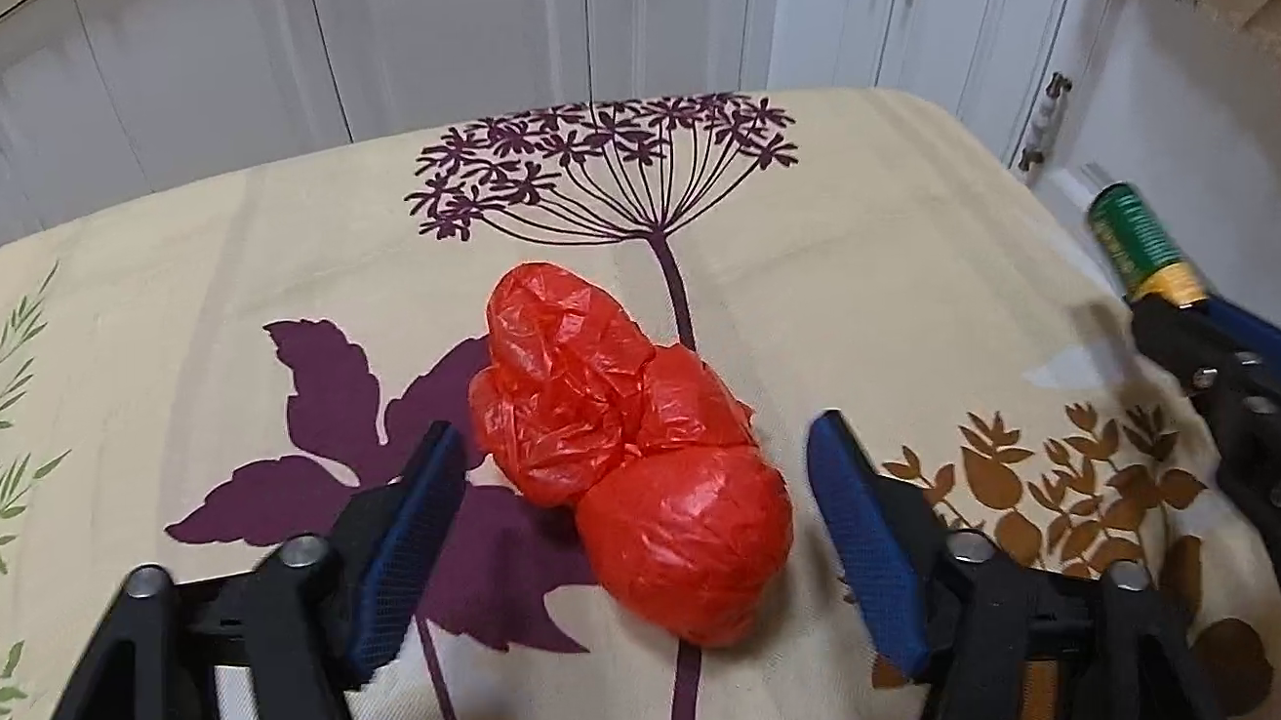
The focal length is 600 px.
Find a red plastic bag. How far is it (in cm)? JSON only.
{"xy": [602, 421], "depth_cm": 12.4}
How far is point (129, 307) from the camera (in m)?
0.191
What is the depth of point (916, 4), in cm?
66.8
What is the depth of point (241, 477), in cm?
14.5
